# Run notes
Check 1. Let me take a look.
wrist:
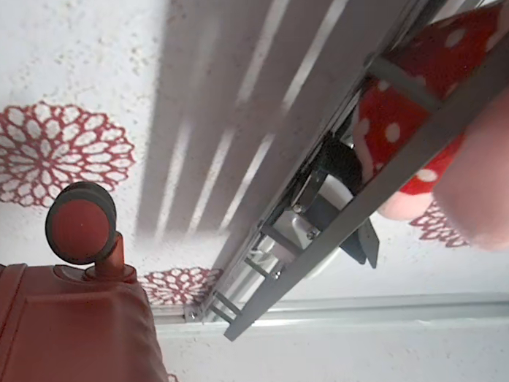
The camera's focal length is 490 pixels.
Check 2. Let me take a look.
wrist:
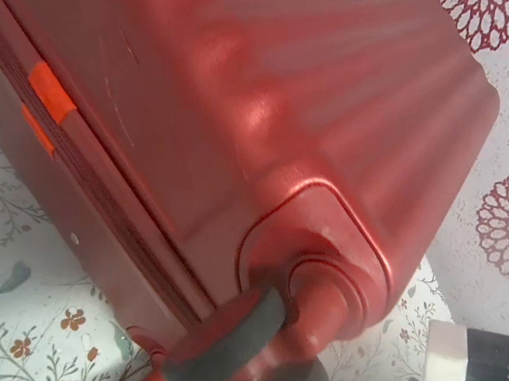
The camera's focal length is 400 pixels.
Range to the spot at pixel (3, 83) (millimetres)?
246
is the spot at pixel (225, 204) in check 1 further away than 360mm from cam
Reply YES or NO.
YES
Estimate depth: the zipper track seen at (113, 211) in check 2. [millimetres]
216
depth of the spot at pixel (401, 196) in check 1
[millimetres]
286
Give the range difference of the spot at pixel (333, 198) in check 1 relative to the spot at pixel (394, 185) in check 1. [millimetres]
42
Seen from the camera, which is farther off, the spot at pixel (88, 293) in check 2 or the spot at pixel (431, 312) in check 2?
spot at pixel (431, 312) in check 2
